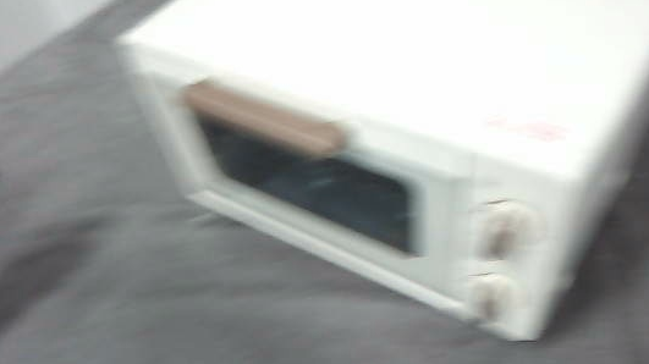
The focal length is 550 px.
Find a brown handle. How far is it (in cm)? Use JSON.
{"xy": [319, 138], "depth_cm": 35.2}
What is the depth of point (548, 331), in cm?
46.1
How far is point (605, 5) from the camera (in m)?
0.381
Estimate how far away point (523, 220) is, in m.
0.330
